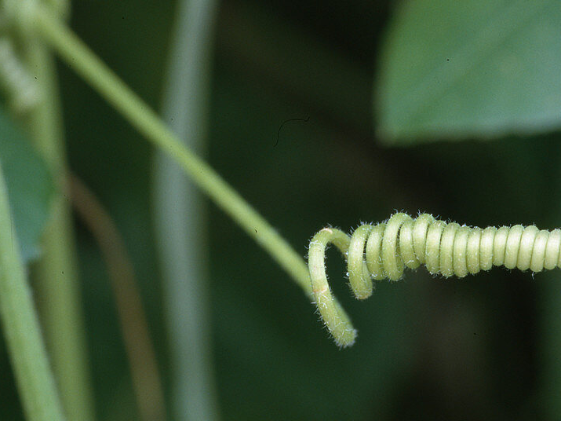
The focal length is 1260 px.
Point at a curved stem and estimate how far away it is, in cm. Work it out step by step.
Pixel: (166, 142)
Opposite edges: (32, 12), (309, 280)
Apparent span = sqrt((309 - 32)^2 + (280 - 12)^2) = 385 px
Real span ≈ 3.3 cm
Depth = focal length * real span / apparent span = 1260 * 3.3 / 385 = 10.8 cm
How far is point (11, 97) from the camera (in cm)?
12.4
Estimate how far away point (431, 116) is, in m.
0.118
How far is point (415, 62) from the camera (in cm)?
12.3
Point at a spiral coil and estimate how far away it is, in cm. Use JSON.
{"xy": [453, 256], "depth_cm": 8.9}
